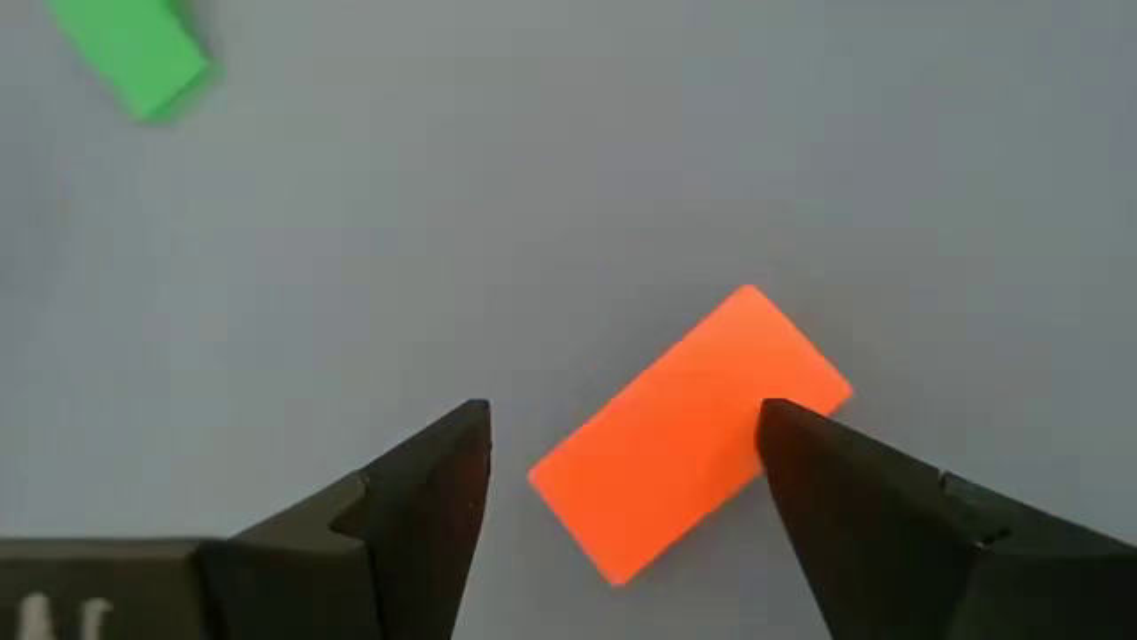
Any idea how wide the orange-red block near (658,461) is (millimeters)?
28
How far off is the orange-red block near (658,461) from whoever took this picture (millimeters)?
111
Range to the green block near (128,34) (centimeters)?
17.6
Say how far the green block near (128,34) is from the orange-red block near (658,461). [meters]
0.203
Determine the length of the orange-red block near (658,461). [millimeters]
58
